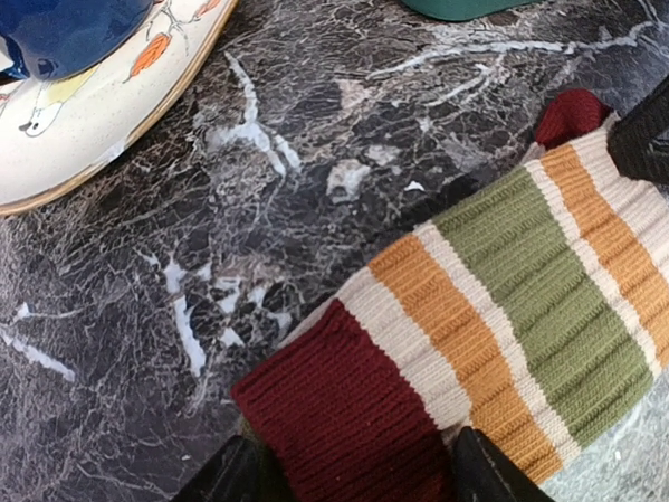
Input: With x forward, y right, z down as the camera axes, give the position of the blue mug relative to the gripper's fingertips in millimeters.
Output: (16, -119, -143)
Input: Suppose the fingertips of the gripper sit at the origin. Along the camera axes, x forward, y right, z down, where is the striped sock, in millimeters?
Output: (10, 46, -32)
